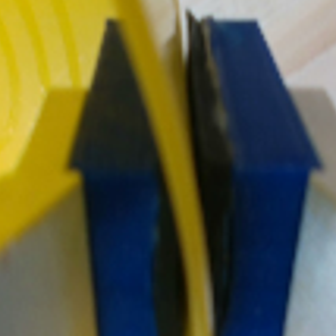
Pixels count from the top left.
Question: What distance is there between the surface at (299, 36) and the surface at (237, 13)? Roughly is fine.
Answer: Measured point to point, the surface at (299, 36) and the surface at (237, 13) are 2 inches apart.

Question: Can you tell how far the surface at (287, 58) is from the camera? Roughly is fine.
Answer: The range from the camera to the surface at (287, 58) is 11 inches.

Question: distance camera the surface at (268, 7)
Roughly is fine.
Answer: The surface at (268, 7) sits 10 inches from the camera.

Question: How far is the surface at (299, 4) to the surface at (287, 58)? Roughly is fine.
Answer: Taking depth into account, the surface at (299, 4) and the surface at (287, 58) are 1 inch apart.

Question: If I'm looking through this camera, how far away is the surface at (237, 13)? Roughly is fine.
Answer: Measured from the camera, the surface at (237, 13) is 10 inches away.

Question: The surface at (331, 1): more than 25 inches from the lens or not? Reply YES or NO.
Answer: NO

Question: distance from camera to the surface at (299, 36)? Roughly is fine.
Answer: The z-distance from the camera to the surface at (299, 36) is 11 inches.

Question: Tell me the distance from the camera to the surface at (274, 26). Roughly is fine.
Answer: The surface at (274, 26) sits 10 inches from the camera.

